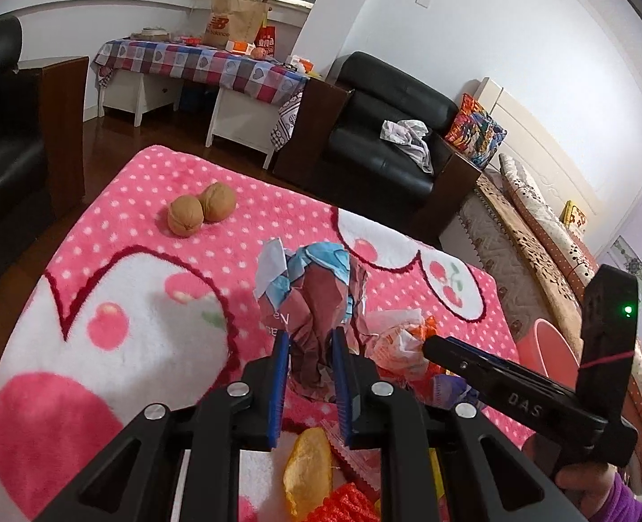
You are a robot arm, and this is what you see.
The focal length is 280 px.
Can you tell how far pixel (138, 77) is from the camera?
Pixel (138, 77) sits about 40.3 inches away.
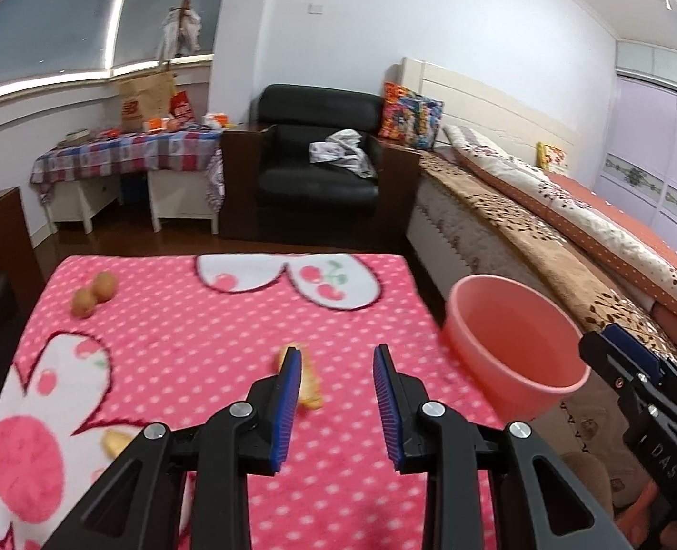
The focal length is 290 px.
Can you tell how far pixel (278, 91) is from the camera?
Pixel (278, 91) sits about 58.8 inches away.
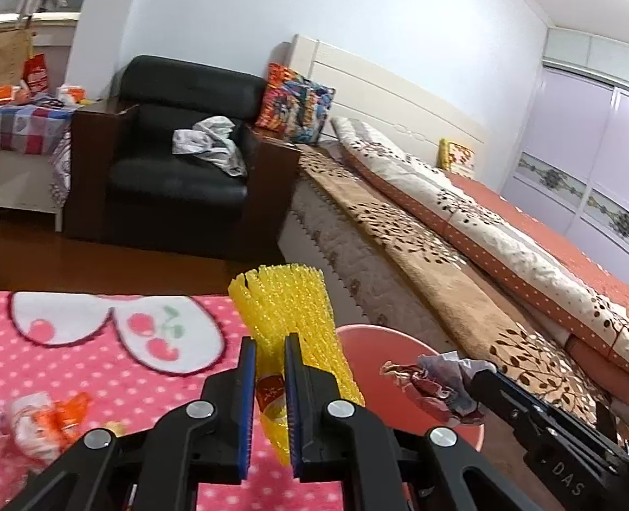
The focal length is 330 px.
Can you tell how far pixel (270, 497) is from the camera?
Pixel (270, 497) sits about 8.4 inches away.
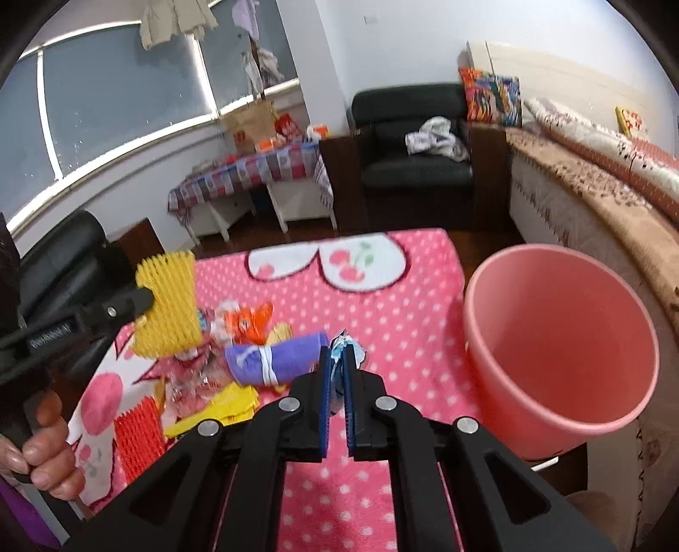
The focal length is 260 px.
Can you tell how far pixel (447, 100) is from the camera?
Pixel (447, 100) sits about 46.2 inches away.
